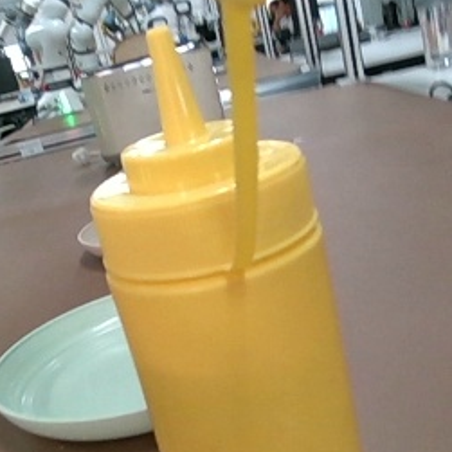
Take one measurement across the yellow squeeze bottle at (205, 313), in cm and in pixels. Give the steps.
True size ≈ 5.9 cm
Opposite edges: (124, 329), (332, 290)
Size in the image = sqrt((332 - 124)^2 + (329 - 290)^2) = 212 px
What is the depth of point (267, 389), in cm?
18.7
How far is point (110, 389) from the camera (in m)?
0.434
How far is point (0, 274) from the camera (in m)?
0.781
